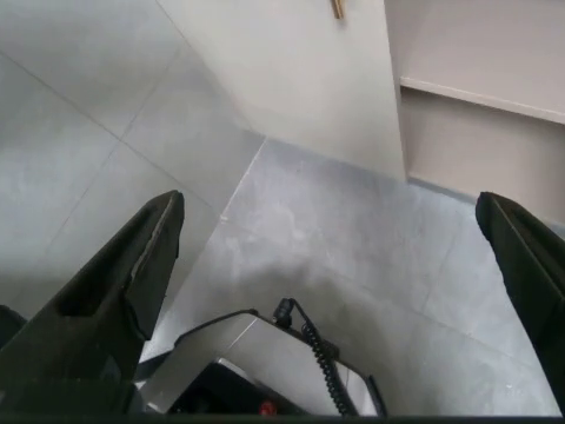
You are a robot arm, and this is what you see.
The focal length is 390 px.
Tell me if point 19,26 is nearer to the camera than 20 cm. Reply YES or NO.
NO
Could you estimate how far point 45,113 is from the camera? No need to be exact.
55 cm
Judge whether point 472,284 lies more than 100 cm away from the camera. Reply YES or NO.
NO
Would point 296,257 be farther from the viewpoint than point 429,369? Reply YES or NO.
YES
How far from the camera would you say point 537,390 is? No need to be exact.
64 cm
